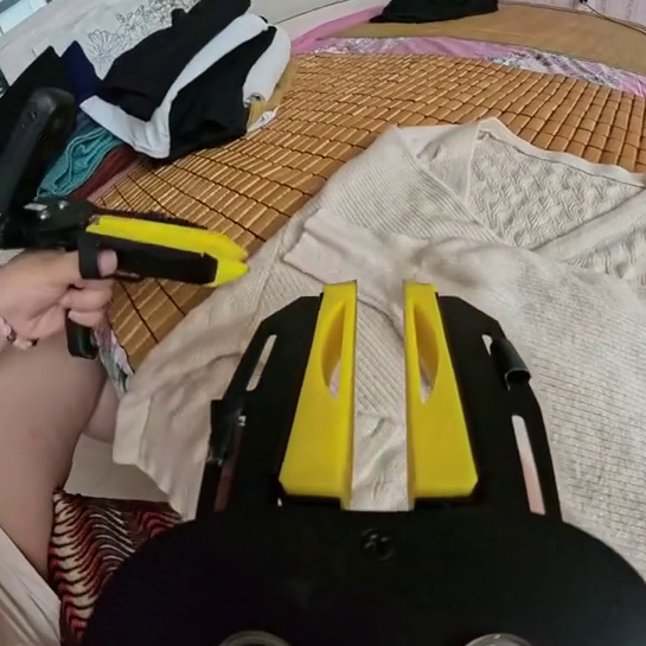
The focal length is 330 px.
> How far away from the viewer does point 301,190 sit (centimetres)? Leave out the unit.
43.5
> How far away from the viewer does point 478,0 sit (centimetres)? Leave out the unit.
87.0
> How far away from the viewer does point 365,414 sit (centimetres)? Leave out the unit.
24.8
